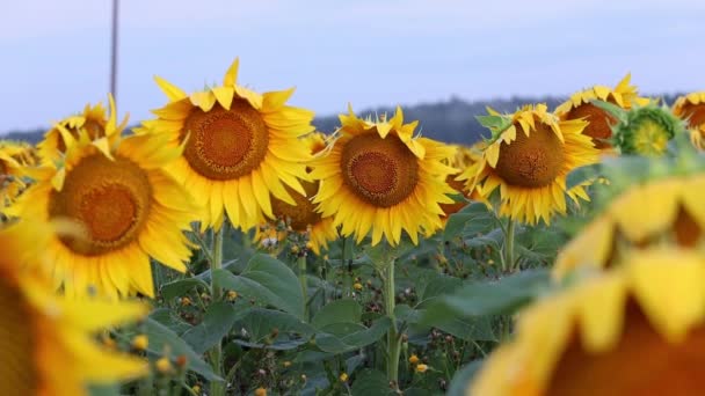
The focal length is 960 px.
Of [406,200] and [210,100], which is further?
[406,200]

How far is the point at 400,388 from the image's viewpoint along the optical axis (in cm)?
324

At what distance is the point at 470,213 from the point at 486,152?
0.24 meters

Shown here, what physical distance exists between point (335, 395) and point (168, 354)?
5.28 ft

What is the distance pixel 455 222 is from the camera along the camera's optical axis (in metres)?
3.52

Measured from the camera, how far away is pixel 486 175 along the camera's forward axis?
11.8 ft

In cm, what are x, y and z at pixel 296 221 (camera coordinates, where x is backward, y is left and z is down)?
(-374, 22, 9)

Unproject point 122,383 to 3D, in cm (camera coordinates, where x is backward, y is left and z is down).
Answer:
(-231, 55, 45)

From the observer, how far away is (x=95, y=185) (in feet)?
6.42

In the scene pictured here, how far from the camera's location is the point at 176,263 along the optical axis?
2018mm

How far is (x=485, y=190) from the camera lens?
11.6 feet

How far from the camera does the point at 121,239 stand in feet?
6.57

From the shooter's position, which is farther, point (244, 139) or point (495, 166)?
point (495, 166)

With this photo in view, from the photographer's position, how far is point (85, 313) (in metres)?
0.83

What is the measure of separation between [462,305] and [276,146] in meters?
2.11

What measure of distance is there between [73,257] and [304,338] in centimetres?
105

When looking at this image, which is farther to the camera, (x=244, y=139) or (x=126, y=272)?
(x=244, y=139)

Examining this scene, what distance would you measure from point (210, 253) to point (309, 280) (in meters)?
1.24

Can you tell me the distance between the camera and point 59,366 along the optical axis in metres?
0.87

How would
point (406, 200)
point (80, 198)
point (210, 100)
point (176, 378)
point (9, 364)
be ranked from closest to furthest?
point (9, 364) < point (176, 378) < point (80, 198) < point (210, 100) < point (406, 200)

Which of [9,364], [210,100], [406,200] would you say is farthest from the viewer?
[406,200]

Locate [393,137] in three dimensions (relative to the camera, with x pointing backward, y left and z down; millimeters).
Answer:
(-3400, -145, -215)

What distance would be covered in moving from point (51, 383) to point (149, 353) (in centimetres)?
134
